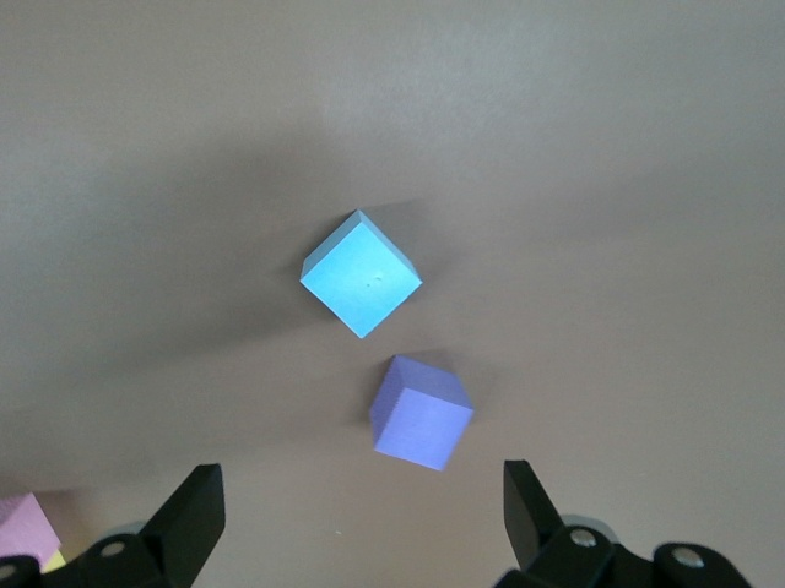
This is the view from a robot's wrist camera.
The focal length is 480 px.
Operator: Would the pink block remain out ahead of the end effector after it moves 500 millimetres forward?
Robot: no
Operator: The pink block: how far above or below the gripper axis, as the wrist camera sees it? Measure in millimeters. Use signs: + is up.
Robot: -168
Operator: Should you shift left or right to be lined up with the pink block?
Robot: left
